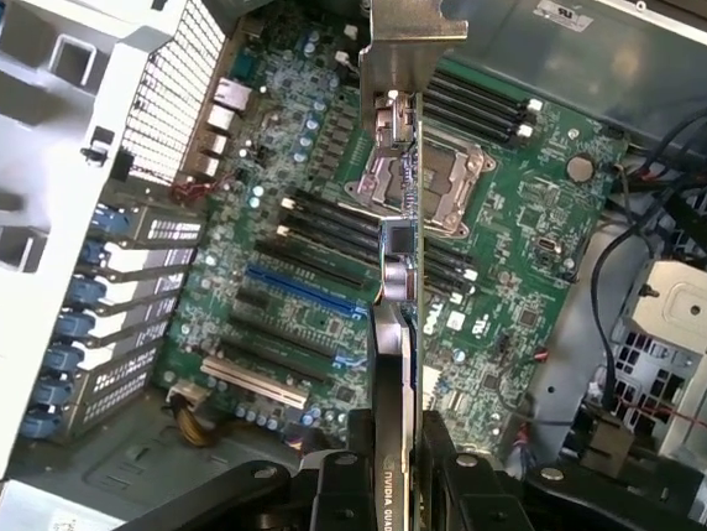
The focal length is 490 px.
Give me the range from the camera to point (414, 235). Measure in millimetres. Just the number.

161

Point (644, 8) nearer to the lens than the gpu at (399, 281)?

Nope.

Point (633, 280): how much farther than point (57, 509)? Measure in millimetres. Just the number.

145

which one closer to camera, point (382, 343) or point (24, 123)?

point (382, 343)

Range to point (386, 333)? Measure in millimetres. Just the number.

158

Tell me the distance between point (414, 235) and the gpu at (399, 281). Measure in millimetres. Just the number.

16

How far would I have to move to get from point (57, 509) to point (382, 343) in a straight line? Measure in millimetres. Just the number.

209

